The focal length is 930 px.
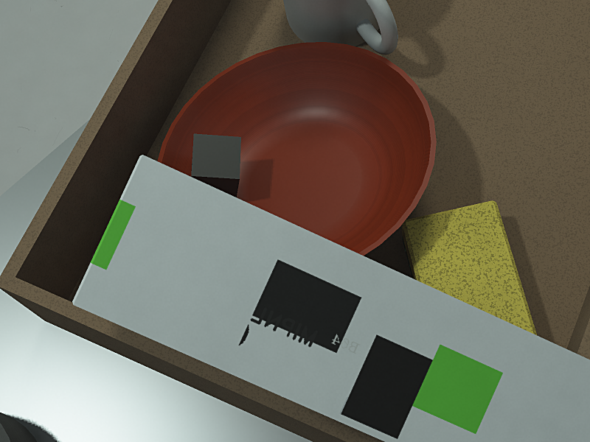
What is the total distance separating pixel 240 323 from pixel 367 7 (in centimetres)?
31.5

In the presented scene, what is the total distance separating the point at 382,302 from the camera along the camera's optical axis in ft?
1.067

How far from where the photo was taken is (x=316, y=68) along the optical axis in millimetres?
582

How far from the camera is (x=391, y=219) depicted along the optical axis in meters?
0.517

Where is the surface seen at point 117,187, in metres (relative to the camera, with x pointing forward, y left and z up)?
(0.575, 0.110, 0.021)

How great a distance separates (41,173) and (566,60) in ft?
1.135

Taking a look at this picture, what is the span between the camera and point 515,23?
60.3 cm

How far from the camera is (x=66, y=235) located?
53.5 centimetres

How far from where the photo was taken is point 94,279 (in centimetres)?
31.5

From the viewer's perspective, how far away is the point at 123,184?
58.1 centimetres

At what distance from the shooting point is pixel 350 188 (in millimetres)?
555

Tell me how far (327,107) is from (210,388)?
0.637 feet

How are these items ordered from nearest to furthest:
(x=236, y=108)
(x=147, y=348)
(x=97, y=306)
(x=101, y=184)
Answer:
(x=97, y=306) → (x=147, y=348) → (x=101, y=184) → (x=236, y=108)

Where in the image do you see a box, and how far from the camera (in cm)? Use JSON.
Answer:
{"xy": [324, 322], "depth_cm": 32.3}

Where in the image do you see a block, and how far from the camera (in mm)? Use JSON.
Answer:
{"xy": [217, 161], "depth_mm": 541}

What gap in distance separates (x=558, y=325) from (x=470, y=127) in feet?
0.444

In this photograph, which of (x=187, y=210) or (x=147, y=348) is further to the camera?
(x=147, y=348)

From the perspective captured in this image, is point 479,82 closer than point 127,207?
No

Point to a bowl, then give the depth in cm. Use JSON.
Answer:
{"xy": [318, 138], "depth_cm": 58.0}

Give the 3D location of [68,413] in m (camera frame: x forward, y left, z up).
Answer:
(0.544, 0.133, -0.113)
